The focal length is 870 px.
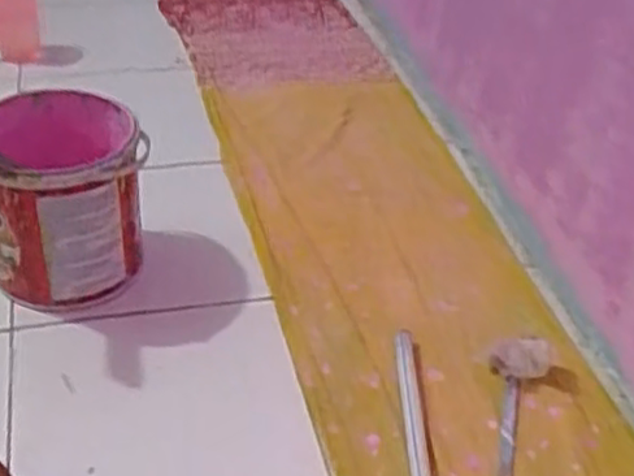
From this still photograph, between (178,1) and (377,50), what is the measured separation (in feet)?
1.413

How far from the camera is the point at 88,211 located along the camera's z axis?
926 millimetres

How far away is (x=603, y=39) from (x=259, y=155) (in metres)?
0.520

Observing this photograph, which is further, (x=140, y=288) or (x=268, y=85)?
(x=268, y=85)

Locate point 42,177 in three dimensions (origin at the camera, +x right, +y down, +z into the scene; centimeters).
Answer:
(-27.1, -6.0, 85.1)

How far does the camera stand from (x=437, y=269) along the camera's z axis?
109.7 cm

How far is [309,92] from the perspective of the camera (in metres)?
1.393

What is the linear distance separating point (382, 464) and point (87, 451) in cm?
28.9

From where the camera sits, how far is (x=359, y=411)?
0.911 metres

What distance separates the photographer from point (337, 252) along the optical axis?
3.610 ft

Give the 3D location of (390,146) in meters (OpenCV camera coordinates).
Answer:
(0.108, -0.135, 1.279)

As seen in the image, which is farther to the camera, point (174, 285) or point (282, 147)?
point (282, 147)

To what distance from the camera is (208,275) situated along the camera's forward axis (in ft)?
3.555

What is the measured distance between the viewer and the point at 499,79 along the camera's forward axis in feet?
4.083

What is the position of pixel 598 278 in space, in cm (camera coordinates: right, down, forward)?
(32.9, 4.8, 102.5)

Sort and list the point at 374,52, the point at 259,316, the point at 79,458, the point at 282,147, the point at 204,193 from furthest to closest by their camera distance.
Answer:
the point at 374,52 → the point at 282,147 → the point at 204,193 → the point at 259,316 → the point at 79,458

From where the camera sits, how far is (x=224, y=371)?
941 mm

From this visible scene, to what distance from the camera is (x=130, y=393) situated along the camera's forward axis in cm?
90.3

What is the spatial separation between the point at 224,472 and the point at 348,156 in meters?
0.547

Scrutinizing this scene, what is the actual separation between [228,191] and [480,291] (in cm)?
36.5

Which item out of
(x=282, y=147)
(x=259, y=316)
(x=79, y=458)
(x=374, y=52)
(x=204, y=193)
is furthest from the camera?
(x=374, y=52)

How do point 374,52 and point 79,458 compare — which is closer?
point 79,458
